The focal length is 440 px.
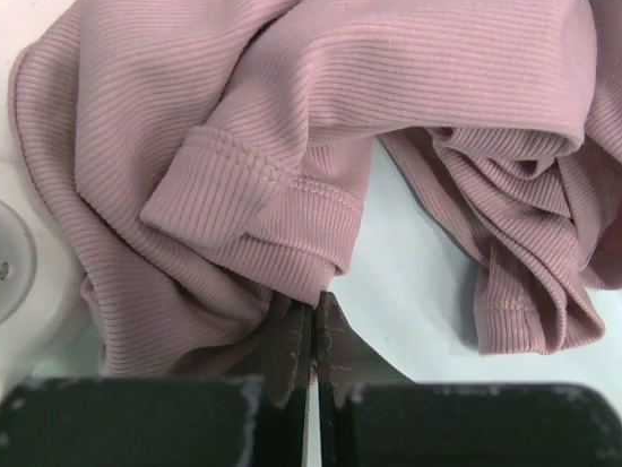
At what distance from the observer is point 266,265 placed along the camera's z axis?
0.120 meters

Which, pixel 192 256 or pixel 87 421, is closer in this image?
pixel 87 421

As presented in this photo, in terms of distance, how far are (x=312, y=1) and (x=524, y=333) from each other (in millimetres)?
124

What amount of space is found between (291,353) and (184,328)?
42 mm

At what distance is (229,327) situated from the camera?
0.424 ft

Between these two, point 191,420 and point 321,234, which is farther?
point 321,234

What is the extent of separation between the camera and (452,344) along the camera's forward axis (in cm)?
16.9

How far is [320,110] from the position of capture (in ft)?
0.318

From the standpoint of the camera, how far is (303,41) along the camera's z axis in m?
0.093

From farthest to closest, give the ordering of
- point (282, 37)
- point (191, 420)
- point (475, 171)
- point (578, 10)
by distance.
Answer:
point (475, 171) > point (578, 10) > point (282, 37) > point (191, 420)

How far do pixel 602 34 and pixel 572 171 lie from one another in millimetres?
43

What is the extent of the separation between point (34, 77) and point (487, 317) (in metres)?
0.156

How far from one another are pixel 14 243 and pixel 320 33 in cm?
8.5

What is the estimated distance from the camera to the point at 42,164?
0.109 meters

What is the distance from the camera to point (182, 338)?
0.119 metres

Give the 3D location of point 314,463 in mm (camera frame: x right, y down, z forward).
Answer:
(1, 45, 84)

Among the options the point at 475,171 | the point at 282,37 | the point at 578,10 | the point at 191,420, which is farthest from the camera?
the point at 475,171

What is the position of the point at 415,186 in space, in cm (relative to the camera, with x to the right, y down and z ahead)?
(4.0, -1.8, 17.0)

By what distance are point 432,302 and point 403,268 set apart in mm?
18

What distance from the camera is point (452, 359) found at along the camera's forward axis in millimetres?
168

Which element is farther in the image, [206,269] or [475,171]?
[475,171]

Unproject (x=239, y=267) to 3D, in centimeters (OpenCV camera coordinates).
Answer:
(-1.9, 0.9, 12.0)

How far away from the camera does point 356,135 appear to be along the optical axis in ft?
0.338
